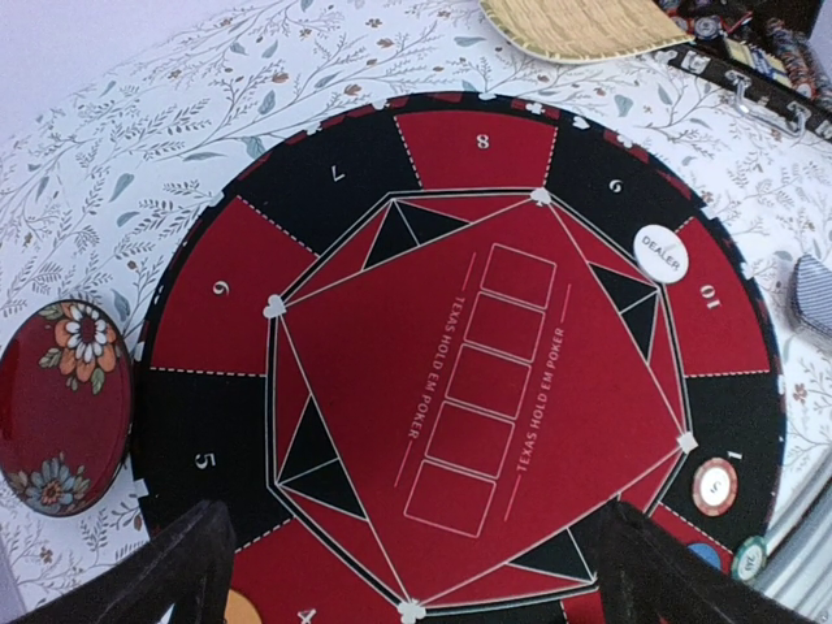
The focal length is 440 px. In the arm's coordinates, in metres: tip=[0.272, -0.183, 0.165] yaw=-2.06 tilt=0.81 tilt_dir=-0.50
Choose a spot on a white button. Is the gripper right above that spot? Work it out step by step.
White button: pixel (659, 252)
Where the gripper would land: (410, 492)
Offset right in the image ≈ 0.185 m
Offset up in the image ≈ 0.155 m
Image right, in the arm's axes = (cos(yaw), sin(yaw)) = (cos(-2.06), sin(-2.06)) = (-0.470, -0.883)
Image up, in the arm's axes = (-sin(yaw), cos(yaw)) = (0.883, -0.470)
Move = offset right · image right + offset up · image up = 0.185 · (-0.470, -0.883) + 0.155 · (0.883, -0.470) = (0.050, -0.236) m
Target = tip + move = (0.272, -0.183) + (0.050, -0.236) = (0.322, -0.419) m
Length of the move = √(0.050² + (-0.236)²) = 0.241 m
Lined up (within 0.02 m)? 0.241 ≥ 0.02, so no
